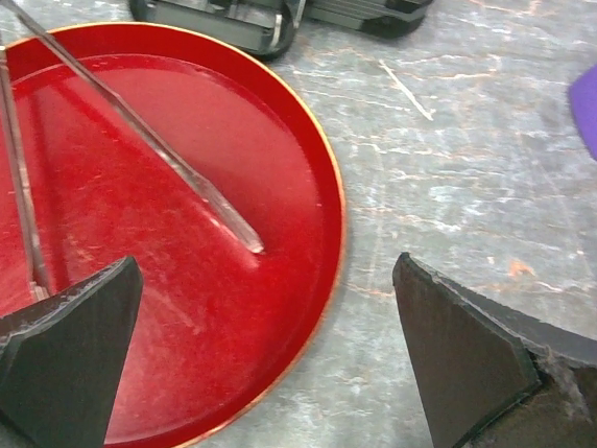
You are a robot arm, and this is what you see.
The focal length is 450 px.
**Question:** How far is point (533,253) from me, looking through this camera?
**Answer:** 0.343 meters.

**Question:** I need to know: is point (267,4) over 0.8 meters from the camera? Return a boolean.
**Answer:** false

**Question:** What distance separates point (205,319) from the camera?
**Answer:** Looks like 0.284 meters.

